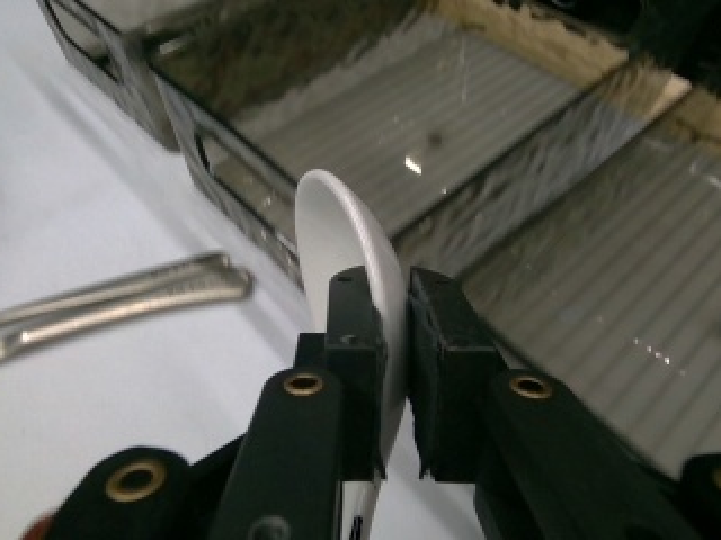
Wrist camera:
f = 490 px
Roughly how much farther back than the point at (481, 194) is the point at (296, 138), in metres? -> 0.111
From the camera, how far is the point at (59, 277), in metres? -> 0.241
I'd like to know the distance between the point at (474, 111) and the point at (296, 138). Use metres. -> 0.116
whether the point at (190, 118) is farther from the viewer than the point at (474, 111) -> no
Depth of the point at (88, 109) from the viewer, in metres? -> 0.320
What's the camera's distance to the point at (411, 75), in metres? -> 0.342
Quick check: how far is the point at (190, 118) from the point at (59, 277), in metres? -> 0.108
